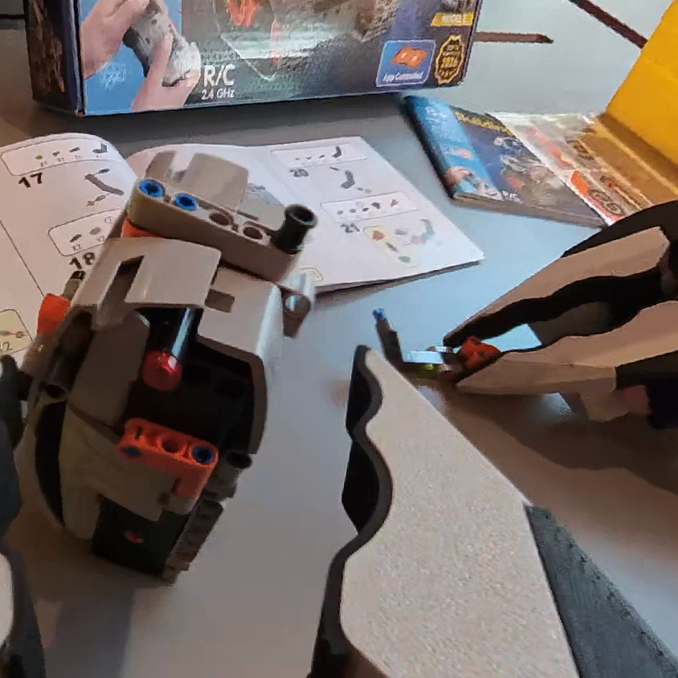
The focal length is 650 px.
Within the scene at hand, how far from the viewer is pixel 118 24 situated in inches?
12.82

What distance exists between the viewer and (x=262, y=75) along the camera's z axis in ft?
1.323

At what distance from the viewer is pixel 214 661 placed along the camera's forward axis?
19.1cm

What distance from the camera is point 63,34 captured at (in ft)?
1.018

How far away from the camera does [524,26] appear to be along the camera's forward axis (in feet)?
2.632

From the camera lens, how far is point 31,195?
279mm

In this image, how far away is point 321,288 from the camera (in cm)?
33.4

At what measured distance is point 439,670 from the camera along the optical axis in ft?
0.227

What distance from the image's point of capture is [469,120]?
21.93 inches
